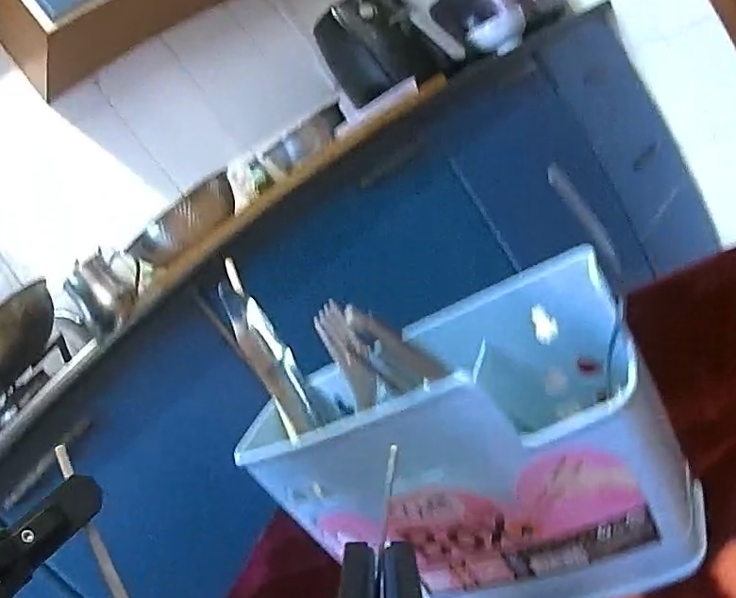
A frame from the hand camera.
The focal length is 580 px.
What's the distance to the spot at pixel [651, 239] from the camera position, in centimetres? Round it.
127cm
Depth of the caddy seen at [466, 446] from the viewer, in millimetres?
214mm
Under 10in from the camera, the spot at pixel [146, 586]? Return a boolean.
false
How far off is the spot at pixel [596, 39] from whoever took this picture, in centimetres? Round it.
127cm
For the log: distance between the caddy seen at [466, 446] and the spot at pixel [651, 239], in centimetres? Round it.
126cm
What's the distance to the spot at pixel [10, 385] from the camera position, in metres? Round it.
0.80m
